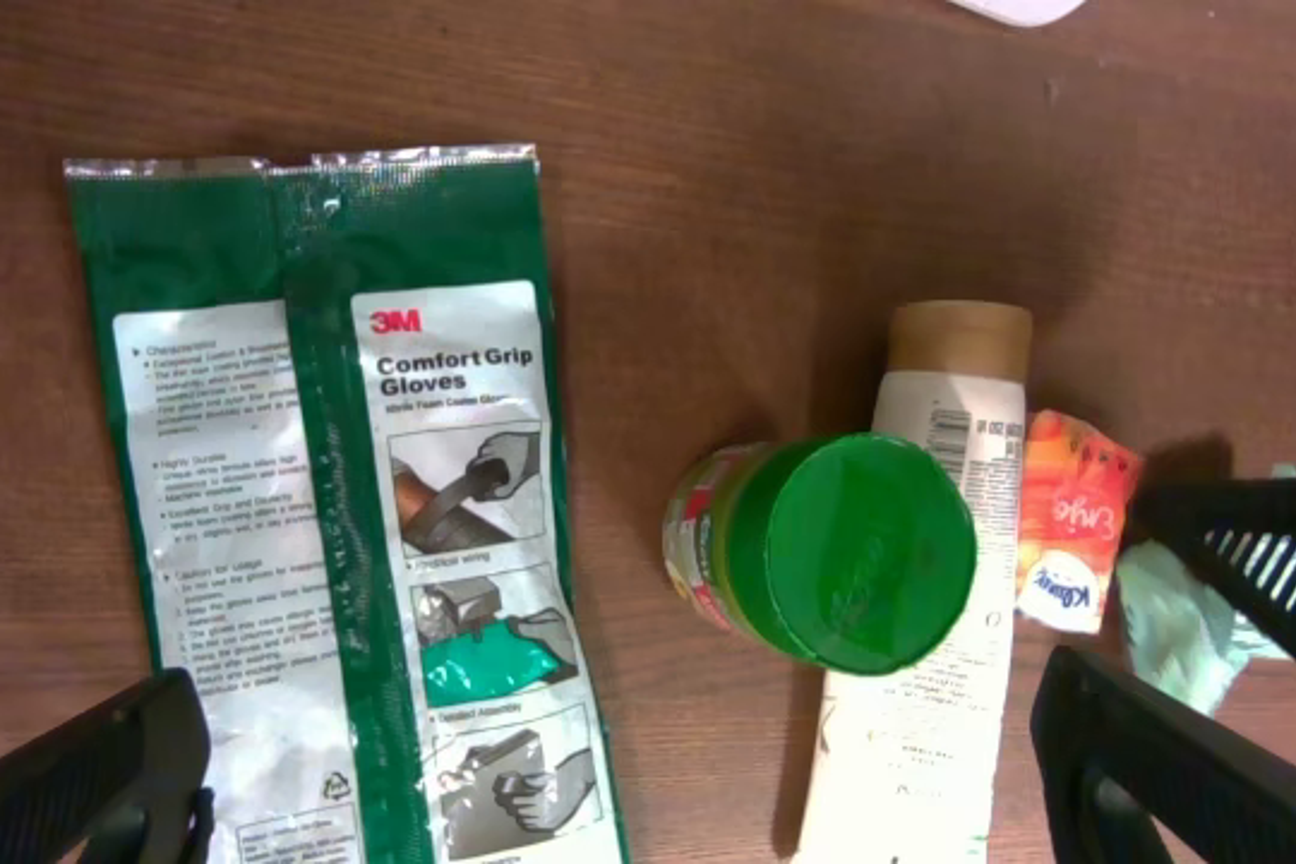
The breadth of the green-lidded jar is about 59 millimetres.
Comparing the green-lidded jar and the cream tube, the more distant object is the cream tube.
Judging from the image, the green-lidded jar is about 95 millimetres long.
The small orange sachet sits 302 millimetres from the camera.
